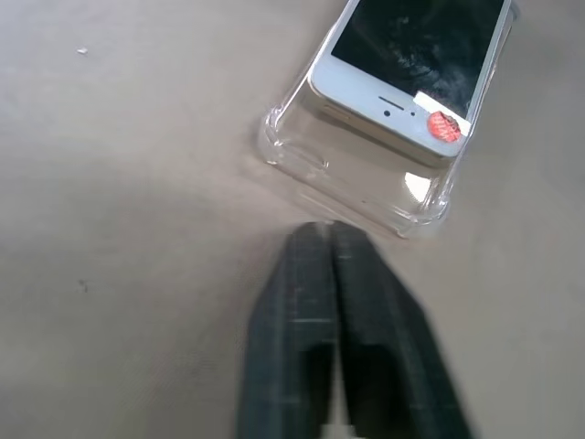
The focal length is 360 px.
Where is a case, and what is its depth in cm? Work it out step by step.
Location: (366, 185)
Opposite edges: (279, 103), (444, 216)
Span in pixels = √((444 − 279)² + (216 − 103)²) = 200 px
Physical span ≈ 6.9 cm
Distance = focal length × physical span / span in pixels = 360 × 6.9 / 200 = 12.4 cm
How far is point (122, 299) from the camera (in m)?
0.095
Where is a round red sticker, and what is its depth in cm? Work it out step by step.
Location: (443, 127)
Opposite edges: (429, 119), (460, 136)
Span in pixels = √((460 − 429)² + (136 − 119)²) = 35 px
Physical span ≈ 1.2 cm
Distance = focal length × physical span / span in pixels = 360 × 1.2 / 35 = 12.3 cm
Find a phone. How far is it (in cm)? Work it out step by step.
Location: (400, 70)
Opposite edges: (330, 33), (486, 88)
Span in pixels = √((486 − 330)² + (88 − 33)²) = 165 px
Physical span ≈ 5.7 cm
Distance = focal length × physical span / span in pixels = 360 × 5.7 / 165 = 12.4 cm
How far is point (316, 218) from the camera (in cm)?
12.0
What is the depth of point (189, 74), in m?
0.115
